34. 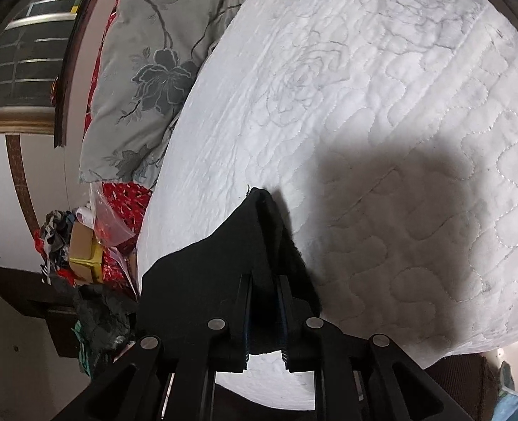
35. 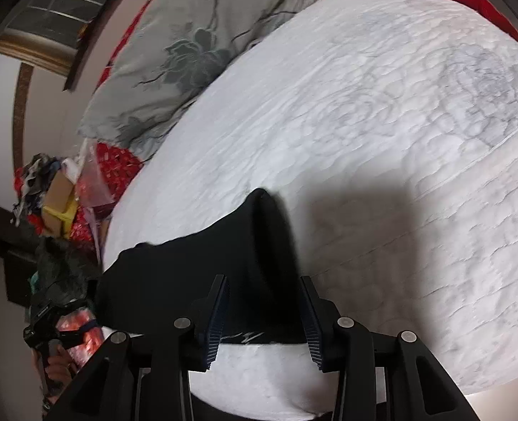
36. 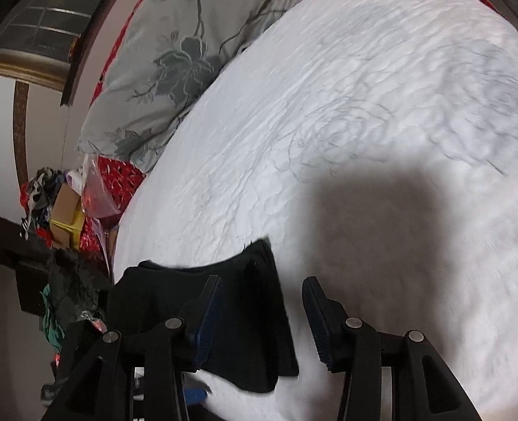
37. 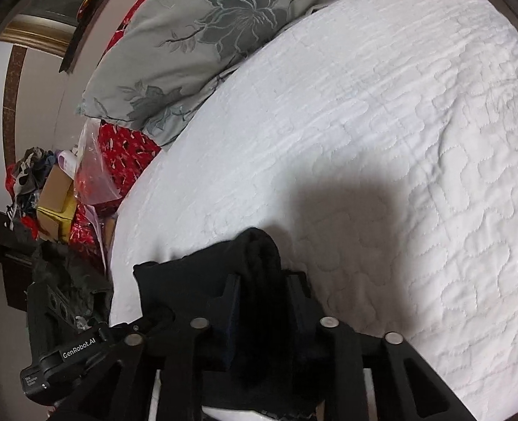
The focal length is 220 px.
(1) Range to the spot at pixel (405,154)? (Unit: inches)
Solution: 4.9 inches from the camera.
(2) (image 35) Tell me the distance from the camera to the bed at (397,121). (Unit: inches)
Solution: 5.0 inches or so.
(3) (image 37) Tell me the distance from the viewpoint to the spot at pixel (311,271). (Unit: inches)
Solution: Its depth is about 5.9 inches.
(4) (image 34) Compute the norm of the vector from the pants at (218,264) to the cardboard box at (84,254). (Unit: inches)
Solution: It comes to 47.3 inches.
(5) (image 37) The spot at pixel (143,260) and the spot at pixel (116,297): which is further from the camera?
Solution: The spot at pixel (116,297) is deeper.
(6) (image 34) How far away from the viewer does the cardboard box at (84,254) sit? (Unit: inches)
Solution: Its depth is about 36.2 inches.
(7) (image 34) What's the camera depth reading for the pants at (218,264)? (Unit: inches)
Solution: The camera is 7.1 inches from the pants at (218,264).
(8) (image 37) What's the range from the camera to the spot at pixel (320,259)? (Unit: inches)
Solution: 5.8 inches from the camera.
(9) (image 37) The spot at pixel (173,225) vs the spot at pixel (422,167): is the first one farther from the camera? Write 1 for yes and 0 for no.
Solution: 1
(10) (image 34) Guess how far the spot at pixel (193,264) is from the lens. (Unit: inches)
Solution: Close to 7.8 inches.
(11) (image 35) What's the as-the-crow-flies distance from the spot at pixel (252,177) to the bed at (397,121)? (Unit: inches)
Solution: They're about 5.5 inches apart.
